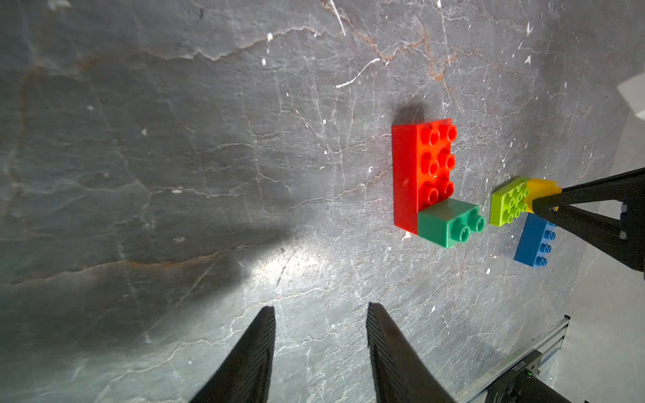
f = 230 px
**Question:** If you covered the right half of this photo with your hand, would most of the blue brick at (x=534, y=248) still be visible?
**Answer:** No

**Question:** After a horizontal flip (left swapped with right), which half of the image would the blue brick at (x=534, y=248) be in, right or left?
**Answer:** Left

